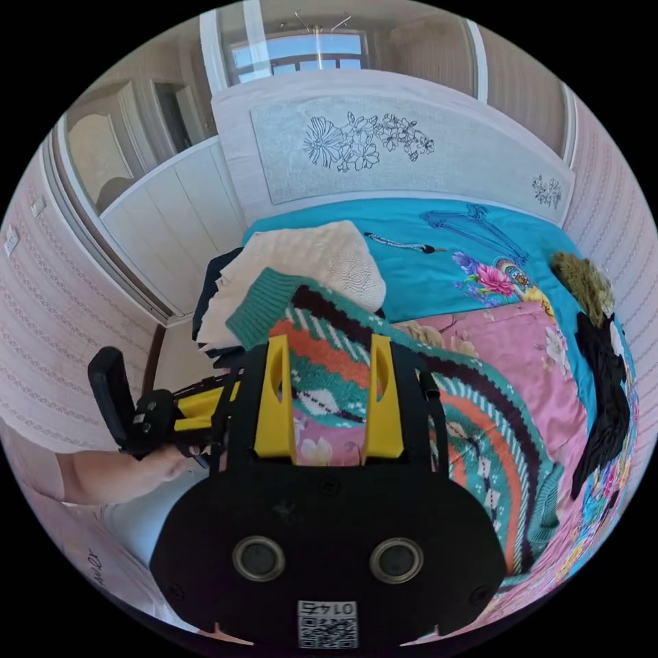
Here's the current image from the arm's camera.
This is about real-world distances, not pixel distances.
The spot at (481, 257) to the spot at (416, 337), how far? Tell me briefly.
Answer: 417mm or so.
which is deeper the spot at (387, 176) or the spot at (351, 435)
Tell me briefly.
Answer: The spot at (387, 176) is further away.
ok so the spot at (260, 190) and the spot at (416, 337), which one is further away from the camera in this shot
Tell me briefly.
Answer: The spot at (260, 190) is further.
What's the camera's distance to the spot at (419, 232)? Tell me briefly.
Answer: Approximately 525mm.
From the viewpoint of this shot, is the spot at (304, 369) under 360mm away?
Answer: yes
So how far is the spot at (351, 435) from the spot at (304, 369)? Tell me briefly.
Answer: I get 141mm.
